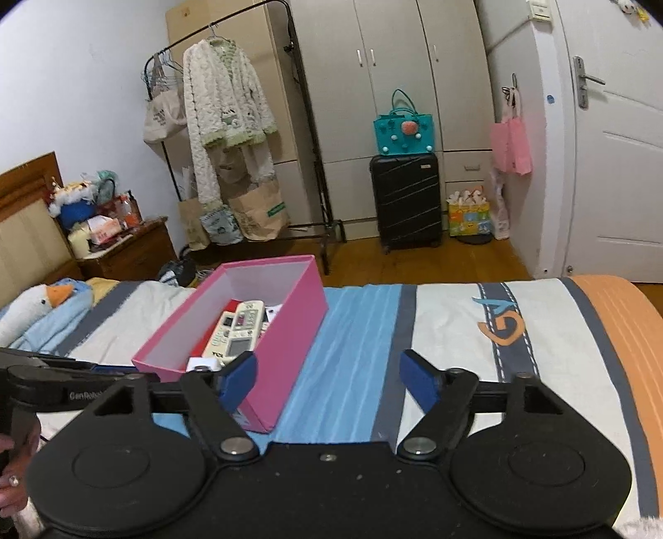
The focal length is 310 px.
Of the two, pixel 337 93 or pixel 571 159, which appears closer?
pixel 571 159

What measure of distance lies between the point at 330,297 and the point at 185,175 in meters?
1.59

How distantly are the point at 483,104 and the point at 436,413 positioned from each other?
74.11 inches

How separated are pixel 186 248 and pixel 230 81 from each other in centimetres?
108.1

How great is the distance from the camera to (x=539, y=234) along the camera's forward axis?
113.5cm

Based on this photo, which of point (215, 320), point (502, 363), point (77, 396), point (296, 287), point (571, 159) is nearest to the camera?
point (77, 396)

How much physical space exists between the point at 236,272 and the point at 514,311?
527 millimetres

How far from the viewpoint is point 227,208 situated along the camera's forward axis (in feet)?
5.60

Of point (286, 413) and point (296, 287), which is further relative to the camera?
point (296, 287)

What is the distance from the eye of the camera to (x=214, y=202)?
1441 millimetres

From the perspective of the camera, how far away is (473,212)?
5.315ft

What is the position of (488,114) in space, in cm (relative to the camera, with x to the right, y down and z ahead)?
(91.1, -98.2, 139.5)

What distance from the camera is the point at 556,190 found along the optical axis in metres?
0.98

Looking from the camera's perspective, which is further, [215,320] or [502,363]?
[215,320]

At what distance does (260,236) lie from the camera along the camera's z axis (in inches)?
67.19

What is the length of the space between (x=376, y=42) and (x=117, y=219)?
5.191 ft

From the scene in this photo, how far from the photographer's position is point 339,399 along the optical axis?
404 millimetres

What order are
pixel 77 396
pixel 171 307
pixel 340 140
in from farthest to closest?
1. pixel 340 140
2. pixel 171 307
3. pixel 77 396

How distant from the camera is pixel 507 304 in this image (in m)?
0.47

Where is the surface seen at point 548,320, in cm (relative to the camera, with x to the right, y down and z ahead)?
(35.3, 5.5, 40.3)

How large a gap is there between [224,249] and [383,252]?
1053 mm

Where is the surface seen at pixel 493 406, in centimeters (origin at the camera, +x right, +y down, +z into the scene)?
(5.0, 3.6, 7.8)

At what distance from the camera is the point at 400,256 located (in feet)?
5.47
